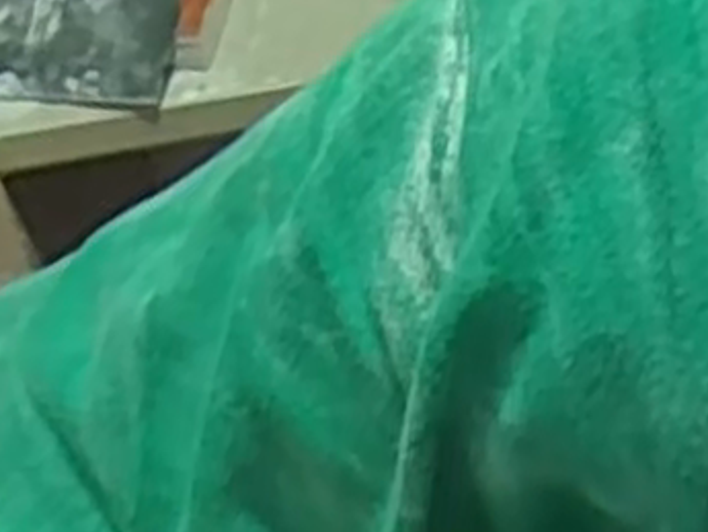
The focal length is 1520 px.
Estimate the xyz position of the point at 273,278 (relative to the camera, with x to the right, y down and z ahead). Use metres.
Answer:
(-0.013, 0.002, 0.258)

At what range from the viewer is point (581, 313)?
218mm

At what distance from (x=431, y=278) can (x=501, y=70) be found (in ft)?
0.115

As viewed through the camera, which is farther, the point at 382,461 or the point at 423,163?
the point at 382,461

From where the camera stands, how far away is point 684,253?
0.683 feet

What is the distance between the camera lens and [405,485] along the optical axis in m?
0.253

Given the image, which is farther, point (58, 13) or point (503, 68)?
point (58, 13)

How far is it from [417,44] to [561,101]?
35 millimetres

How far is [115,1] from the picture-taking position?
0.604 metres

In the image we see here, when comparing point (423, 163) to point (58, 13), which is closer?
point (423, 163)

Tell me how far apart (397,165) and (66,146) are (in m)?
0.385

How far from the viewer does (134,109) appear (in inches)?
23.57

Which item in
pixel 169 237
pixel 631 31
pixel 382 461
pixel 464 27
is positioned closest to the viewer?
pixel 631 31

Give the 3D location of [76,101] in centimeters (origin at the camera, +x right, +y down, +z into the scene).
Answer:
(-10.7, -6.4, 59.8)

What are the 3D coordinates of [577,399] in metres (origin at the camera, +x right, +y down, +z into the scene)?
(0.033, 0.020, 0.226)

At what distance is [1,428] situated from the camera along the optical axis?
1.025ft

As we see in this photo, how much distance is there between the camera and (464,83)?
0.772 ft

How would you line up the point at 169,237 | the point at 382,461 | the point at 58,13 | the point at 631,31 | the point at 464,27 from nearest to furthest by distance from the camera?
the point at 631,31 → the point at 464,27 → the point at 382,461 → the point at 169,237 → the point at 58,13

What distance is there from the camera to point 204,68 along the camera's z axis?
1.995 feet

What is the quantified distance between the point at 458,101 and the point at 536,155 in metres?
0.024

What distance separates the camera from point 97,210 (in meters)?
0.675

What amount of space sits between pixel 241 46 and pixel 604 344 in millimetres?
432
